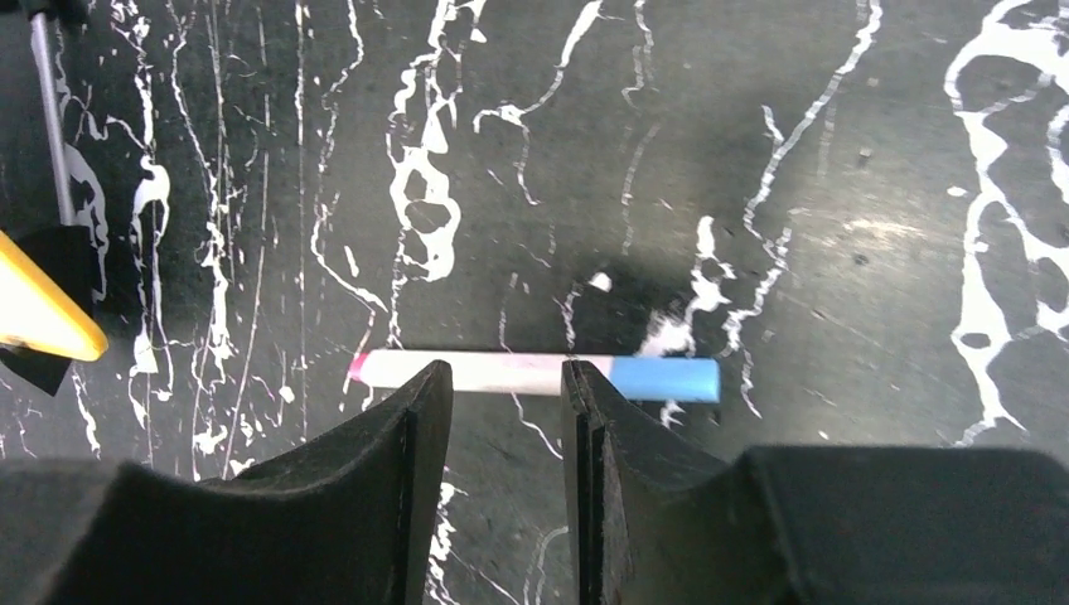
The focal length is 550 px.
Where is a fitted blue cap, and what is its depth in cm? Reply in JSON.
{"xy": [662, 380], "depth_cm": 15.9}
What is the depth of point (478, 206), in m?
0.17
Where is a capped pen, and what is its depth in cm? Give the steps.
Pixel: (530, 373)
Edge pixels: (533, 393), (535, 353)
Apparent size = sqrt((535 - 533)^2 + (393 - 353)^2) = 40 px
True size ≈ 1.3 cm
Depth = focal length * true size / apparent size = 550 * 1.3 / 40 = 17.9 cm
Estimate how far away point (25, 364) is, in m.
0.22
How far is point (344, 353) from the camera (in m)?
0.20
